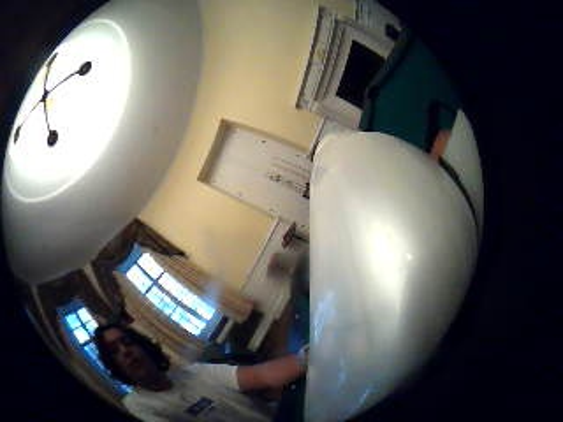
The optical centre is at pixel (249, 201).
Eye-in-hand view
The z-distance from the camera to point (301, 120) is 2.1 m.
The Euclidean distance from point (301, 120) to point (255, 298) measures 3.3 m.
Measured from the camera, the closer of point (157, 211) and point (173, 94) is point (173, 94).
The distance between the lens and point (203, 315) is 2.1 m.
